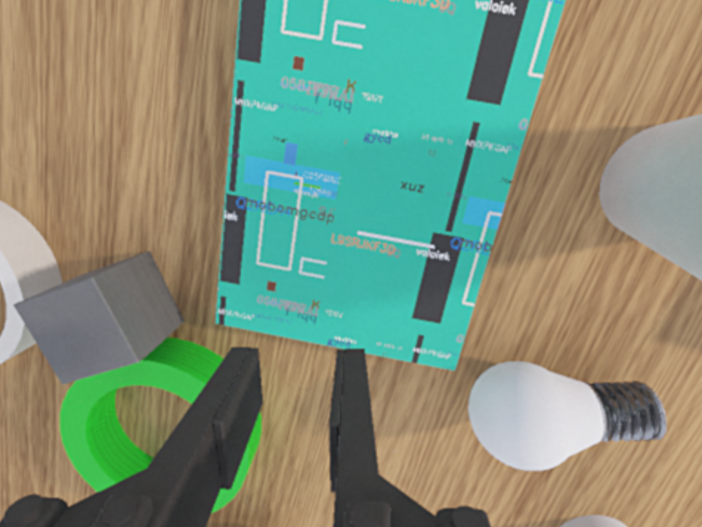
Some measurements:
Q1. In this picture, how far from the camera is the block at column 102, row 318? Use centimetres.
A1. 16.1 centimeters.

Q2. In this picture, how far from the camera is the bulb at column 557, row 414? Use centimetres.
A2. 16.0 centimeters.

Q3. In this picture, how far from the camera is point column 581, row 109? Use centimetres.
A3. 16.2 centimeters.

Q4. In this picture, how far from the camera is point column 61, row 146? Use centimetres.
A4. 18.3 centimeters.

Q5. In this picture, how far from the camera is the book at column 376, row 152? Use centimetres.
A5. 16.0 centimeters.

Q6. In this picture, how far from the camera is point column 411, row 375? Use centimetres.
A6. 20.7 centimeters.

